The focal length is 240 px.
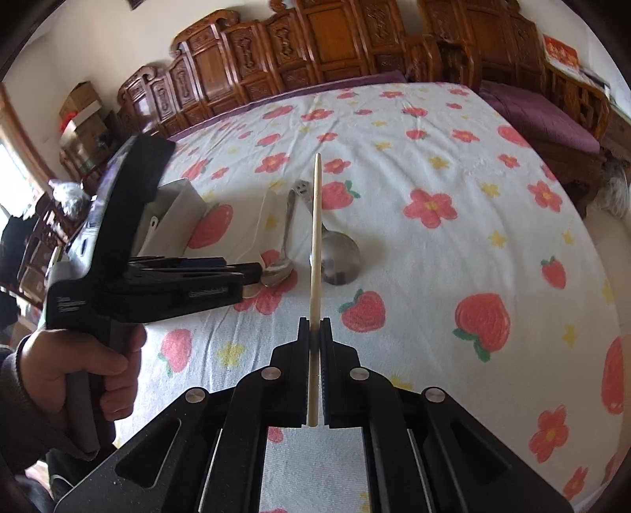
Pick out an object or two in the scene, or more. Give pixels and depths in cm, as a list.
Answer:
- chopstick [314, 253]: 14.7 cm

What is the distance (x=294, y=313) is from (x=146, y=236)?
1.014ft

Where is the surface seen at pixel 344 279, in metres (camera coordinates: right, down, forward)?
(0.025, 0.011, 0.202)

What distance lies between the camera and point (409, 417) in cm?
6.5

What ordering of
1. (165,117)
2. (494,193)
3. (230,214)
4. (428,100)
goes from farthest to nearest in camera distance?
(165,117) → (428,100) → (230,214) → (494,193)

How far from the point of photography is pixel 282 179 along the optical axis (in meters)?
0.313

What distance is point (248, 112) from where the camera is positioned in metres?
0.584

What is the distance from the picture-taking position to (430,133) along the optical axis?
0.298 meters

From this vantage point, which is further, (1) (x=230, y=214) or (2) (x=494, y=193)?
(1) (x=230, y=214)

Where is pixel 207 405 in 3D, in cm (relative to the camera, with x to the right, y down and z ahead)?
(-3.4, 4.4, 6.3)

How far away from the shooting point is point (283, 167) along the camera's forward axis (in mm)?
332

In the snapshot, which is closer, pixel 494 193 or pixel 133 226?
pixel 133 226

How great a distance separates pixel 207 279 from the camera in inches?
4.97

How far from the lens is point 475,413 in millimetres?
115

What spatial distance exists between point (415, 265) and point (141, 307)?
7.69 inches

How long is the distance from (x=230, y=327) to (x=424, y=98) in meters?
0.543

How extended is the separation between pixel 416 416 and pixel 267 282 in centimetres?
16.8

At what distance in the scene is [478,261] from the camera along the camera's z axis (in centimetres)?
17.5
